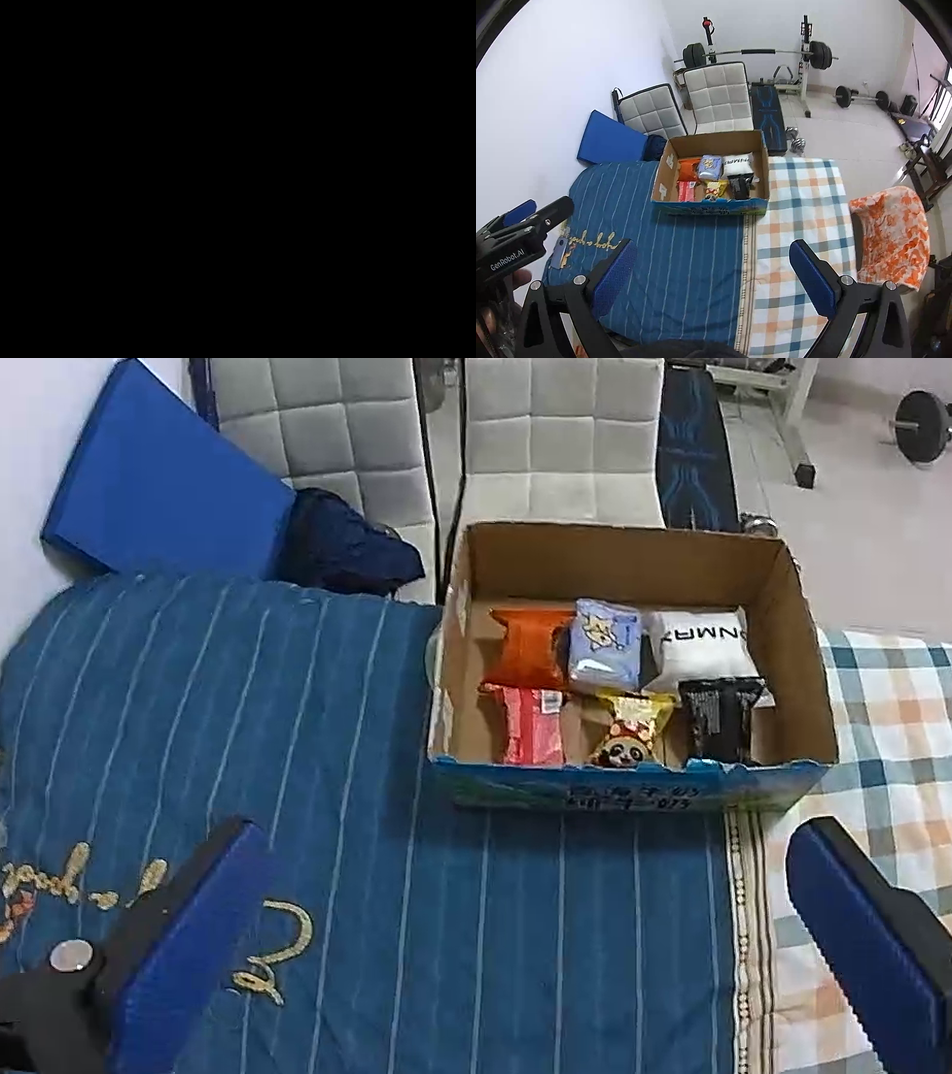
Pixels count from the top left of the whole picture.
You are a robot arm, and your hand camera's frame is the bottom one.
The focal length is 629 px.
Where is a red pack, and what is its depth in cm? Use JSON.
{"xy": [534, 726], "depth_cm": 55.1}
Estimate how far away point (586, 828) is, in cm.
54.5
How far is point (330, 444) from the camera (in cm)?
106.5
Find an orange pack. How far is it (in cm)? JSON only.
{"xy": [523, 647], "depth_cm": 58.5}
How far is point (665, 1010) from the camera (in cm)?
45.4
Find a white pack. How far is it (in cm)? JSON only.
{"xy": [698, 642], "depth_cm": 56.5}
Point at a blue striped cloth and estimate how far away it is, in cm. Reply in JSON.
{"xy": [273, 738], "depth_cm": 57.1}
